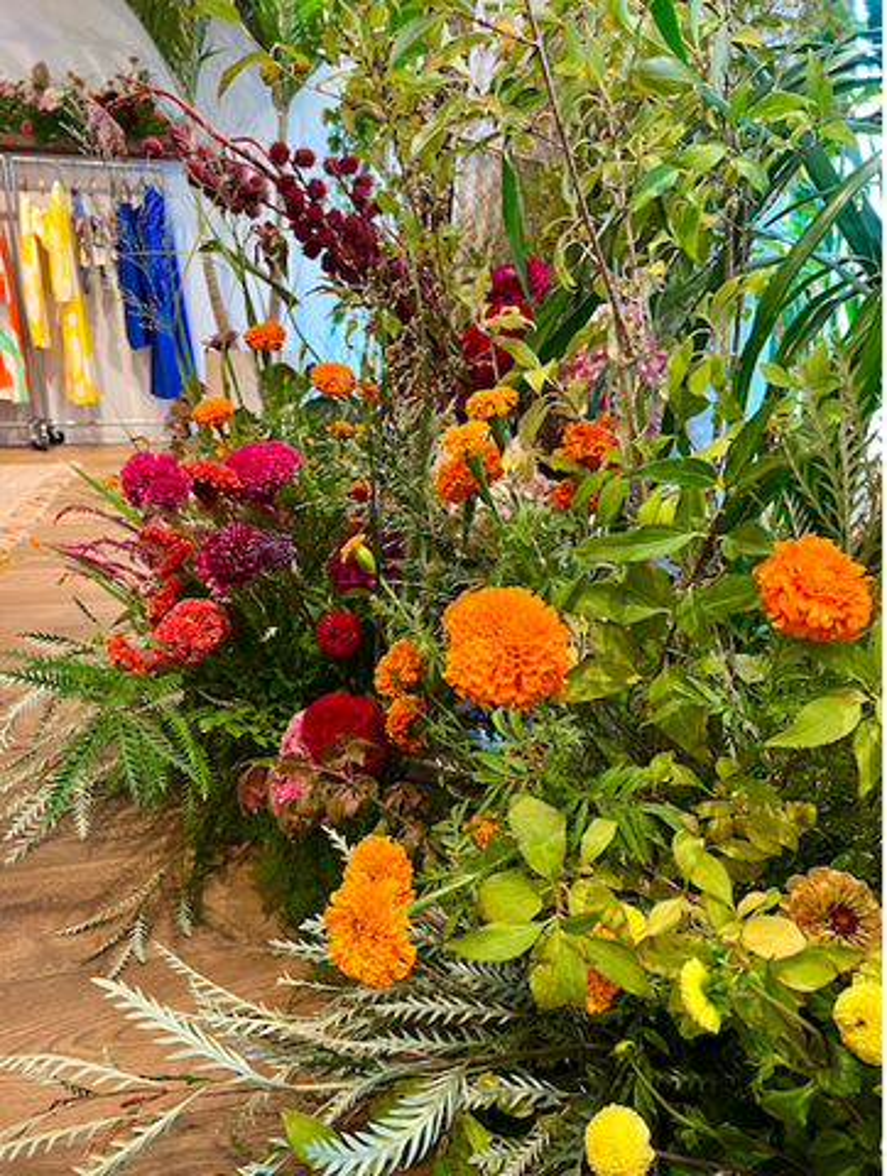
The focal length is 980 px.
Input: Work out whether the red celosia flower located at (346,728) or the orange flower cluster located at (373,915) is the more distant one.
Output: The red celosia flower, by depth.
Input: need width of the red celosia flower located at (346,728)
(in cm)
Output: Just about 8.2 cm.
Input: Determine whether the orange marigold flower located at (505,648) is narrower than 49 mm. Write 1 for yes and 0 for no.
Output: 0
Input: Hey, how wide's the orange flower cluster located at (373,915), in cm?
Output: Approximately 5.1 cm.
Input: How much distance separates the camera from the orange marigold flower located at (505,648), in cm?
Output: 59.1 cm from the camera.
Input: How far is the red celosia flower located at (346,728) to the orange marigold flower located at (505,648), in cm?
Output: Roughly 35.3 cm in a straight line.
